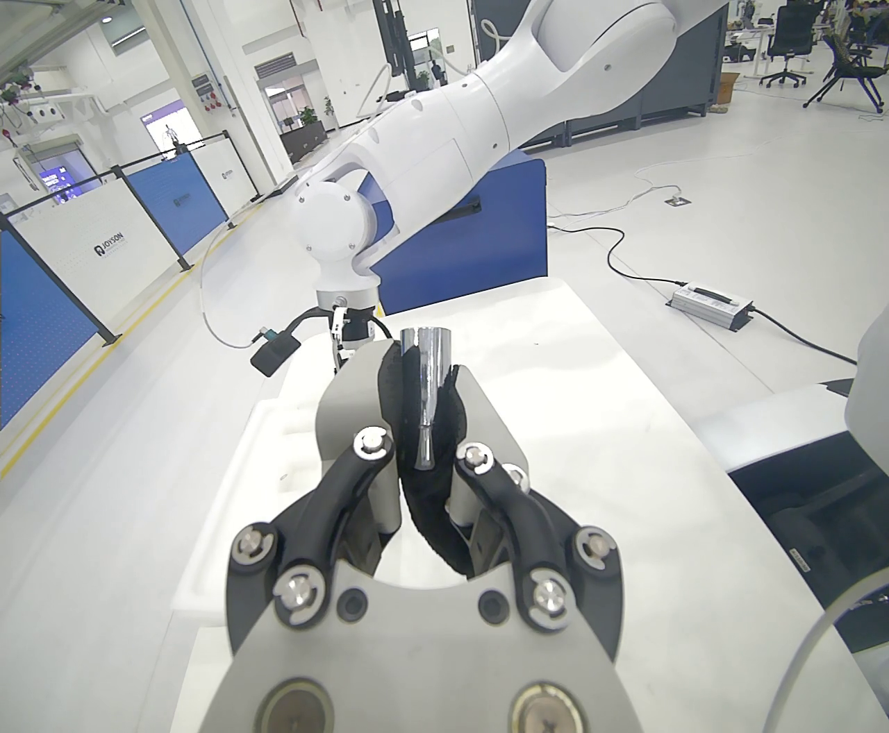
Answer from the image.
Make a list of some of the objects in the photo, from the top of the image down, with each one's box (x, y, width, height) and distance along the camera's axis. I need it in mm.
- dark gray cabinet: [474, 0, 254, 147]; 3145 mm
- brown waste bin: [716, 72, 24, 33]; 3398 mm
- dark gray cabinet: [280, 121, 47, 42]; 6261 mm
- white partition panel: [192, 138, 64, 79]; 4774 mm
- blue partition panel: [360, 151, 187, 163]; 713 mm
- blue partition panel: [127, 153, 99, 101]; 3838 mm
- white partition panel: [17, 180, 160, 145]; 2834 mm
- silver power adapter: [667, 283, 86, 48]; 1217 mm

